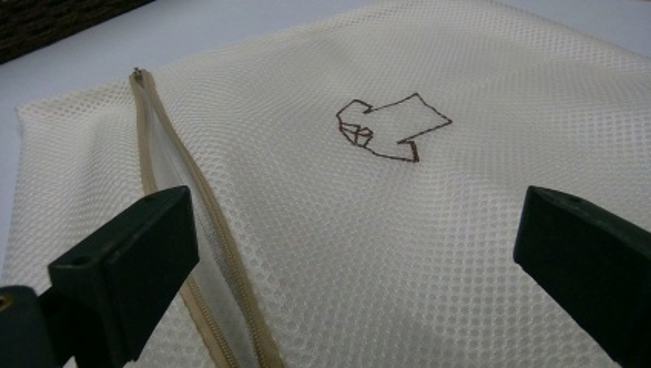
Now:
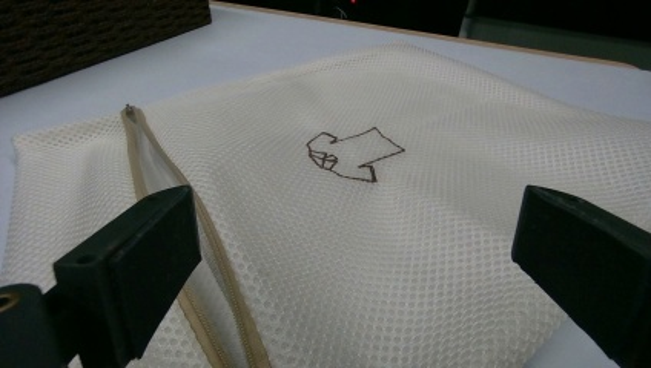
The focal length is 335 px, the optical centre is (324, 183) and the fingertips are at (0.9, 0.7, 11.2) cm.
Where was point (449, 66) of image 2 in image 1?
[506, 16]
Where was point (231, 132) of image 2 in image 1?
[249, 101]
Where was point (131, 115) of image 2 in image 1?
[140, 81]
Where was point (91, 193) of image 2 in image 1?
[97, 173]
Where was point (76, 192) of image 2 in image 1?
[81, 171]
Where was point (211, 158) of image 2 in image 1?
[225, 135]
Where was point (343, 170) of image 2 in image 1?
[379, 148]
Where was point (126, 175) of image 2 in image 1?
[134, 152]
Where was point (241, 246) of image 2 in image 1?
[254, 237]
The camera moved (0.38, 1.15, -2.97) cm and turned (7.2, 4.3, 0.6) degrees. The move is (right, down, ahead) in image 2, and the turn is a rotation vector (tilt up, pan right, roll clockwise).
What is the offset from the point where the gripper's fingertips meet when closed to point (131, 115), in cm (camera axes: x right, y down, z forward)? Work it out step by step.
In image 1: (140, 81)
Lens distortion: small
Without the rotation = (140, 81) rotated by (-7.2, -4.3, -0.6) degrees = (111, 124)
Disparity in x = 111 - 131 = -20 px
Pixels from centre = 111 - 324 = -213 px
Depth = (focal length · move right - pixels from centre · move ahead) / disparity = (335 · 0.38 - (-213) · (-2.97)) / (-20) = (127.3 - 632.61) / (-20) = -505.31 / (-20) = 25.3 cm
Right of the camera ≈ -14.8 cm
Down from the camera ≈ -5.2 cm
From the fingertips = (right, down, depth) - fingertips = (-14.8, -5.2, 25.3) - (0.9, 0.7, 11.2) = (-15.7, -5.9, 14.1) cm
Between the fingers? no
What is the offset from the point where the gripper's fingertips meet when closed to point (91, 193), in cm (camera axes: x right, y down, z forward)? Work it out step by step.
In image 1: (97, 173)
Lens distortion: small
Without the rotation = (97, 173) rotated by (-7.2, -4.3, -0.6) degrees = (57, 219)
Disparity in x = 57 - 91 = -34 px
Pixels from centre = 57 - 324 = -267 px
Depth = (focal length · move right - pixels from centre · move ahead) / disparity = (335 · 0.38 - (-267) · (-2.97)) / (-34) = (127.3 - 792.99) / (-34) = -665.69 / (-34) = 19.6 cm
Right of the camera ≈ -13.8 cm
Down from the camera ≈ 0.6 cm
From the fingertips = (right, down, depth) - fingertips = (-13.8, 0.6, 19.6) - (0.9, 0.7, 11.2) = (-14.7, -0.1, 8.4) cm
Between the fingers? no
